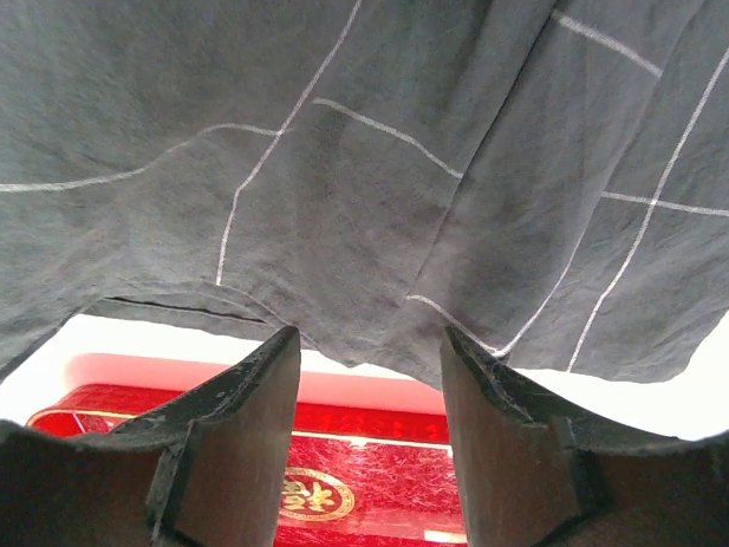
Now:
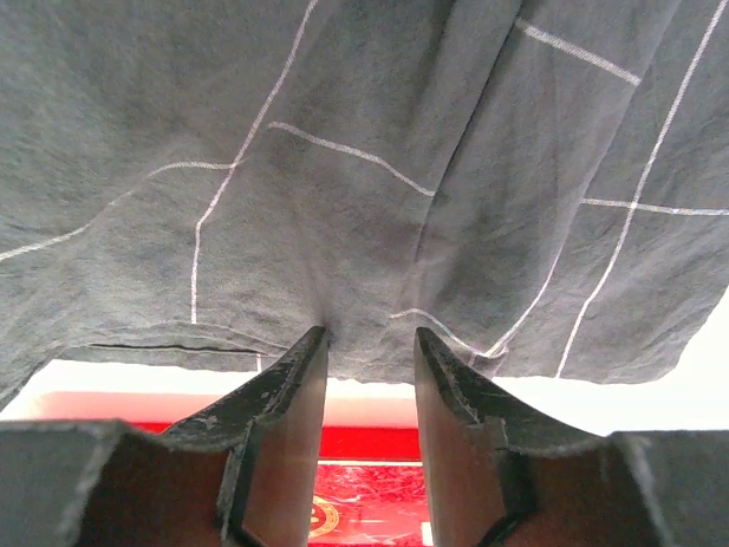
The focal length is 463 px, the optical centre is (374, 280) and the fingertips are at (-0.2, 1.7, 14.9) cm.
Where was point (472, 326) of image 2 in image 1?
[492, 319]
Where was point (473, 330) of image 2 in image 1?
[493, 323]
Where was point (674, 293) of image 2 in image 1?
[688, 293]
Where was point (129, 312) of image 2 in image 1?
[162, 267]
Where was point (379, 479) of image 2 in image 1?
[399, 462]
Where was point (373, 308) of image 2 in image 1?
[391, 285]
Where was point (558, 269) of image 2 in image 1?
[576, 261]
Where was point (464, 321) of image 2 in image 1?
[484, 315]
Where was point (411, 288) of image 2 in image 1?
[429, 272]
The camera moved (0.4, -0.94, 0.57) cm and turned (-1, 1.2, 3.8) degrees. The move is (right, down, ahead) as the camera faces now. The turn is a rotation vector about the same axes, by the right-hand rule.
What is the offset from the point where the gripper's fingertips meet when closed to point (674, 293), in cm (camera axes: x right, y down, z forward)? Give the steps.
Same point in image 1: (688, 293)
Lens distortion: small
Corrected for the turn = (688, 293) rotated by (1, -1.2, -3.8) degrees = (674, 265)
Disparity in y = 265 - 293 = -28 px
Pixels from centre = 265 - 280 = -15 px
Depth = (focal length * move down - pixels from centre * move ahead) / disparity = (463 * (-0.94) - (-15) * 0.57) / (-28) = (-435.22 - (-8.55)) / (-28) = -426.67 / (-28) = 15.2 cm
Right of the camera = (x - centre x) * depth / focal length = (674 - 374) * 15.2 / 463 = 9.8 cm
Down from the camera = (y - centre y) * depth / focal length = (293 - 280) * 15.2 / 463 = 0.4 cm
From the fingertips = (right, down, depth) - fingertips = (9.8, 0.4, 15.2) - (-0.2, 1.7, 14.9) = (10.0, -1.3, 0.3) cm
Between the fingers? no
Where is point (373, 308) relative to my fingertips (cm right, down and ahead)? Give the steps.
Same point in image 1: (391, 285)
Lens distortion: small
Corrected for the turn = (391, 285) rotated by (1, -1.2, -3.8) degrees = (381, 276)
Disparity in y = 276 - 308 = -32 px
Pixels from centre = 276 - 280 = -4 px
Depth = (focal length * move down - pixels from centre * move ahead) / disparity = (463 * (-0.94) - (-4) * 0.57) / (-32) = (-435.22 - (-2.28)) / (-32) = -432.94 / (-32) = 13.5 cm
Right of the camera = (x - centre x) * depth / focal length = (373 - 374) * 13.5 / 463 = 0.0 cm
Down from the camera = (y - centre y) * depth / focal length = (308 - 280) * 13.5 / 463 = 0.8 cm
From the fingertips = (right, down, depth) - fingertips = (0.0, 0.8, 13.5) - (-0.2, 1.7, 14.9) = (0.2, -0.9, -1.4) cm
Between the fingers? maybe
